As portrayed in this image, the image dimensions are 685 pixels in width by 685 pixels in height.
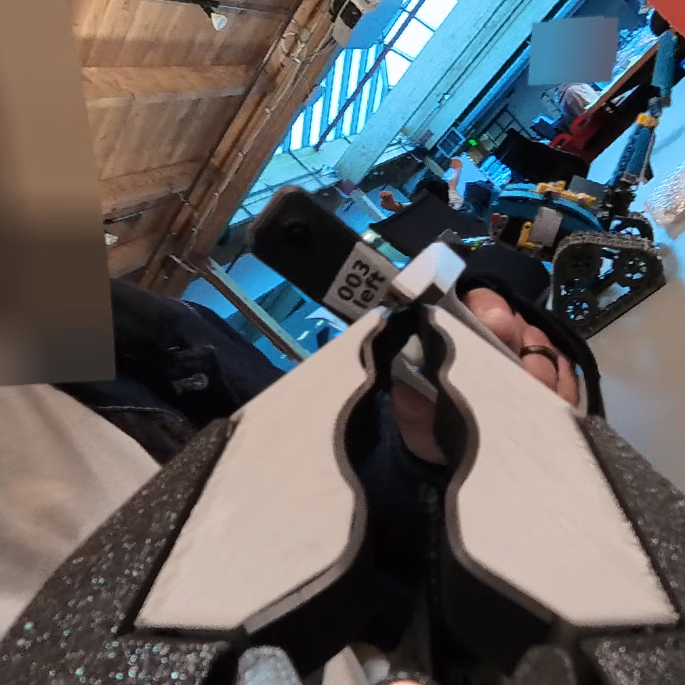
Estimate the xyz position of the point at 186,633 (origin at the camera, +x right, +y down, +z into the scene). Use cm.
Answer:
(-1.7, 3.4, 6.4)

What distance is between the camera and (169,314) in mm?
429

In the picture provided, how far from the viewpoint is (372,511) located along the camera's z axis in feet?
1.33

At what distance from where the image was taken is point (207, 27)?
187.68 inches

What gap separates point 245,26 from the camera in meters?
5.10

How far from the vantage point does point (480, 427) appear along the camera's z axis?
0.09m

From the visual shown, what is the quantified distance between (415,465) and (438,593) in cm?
7.5

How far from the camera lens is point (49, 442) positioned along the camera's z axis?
1.070ft

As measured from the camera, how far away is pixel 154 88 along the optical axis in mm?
4531

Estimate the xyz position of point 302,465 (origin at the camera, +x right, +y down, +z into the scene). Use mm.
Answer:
(-5, 20, 86)

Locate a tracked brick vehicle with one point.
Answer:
(606, 266)

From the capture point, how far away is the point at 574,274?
489mm
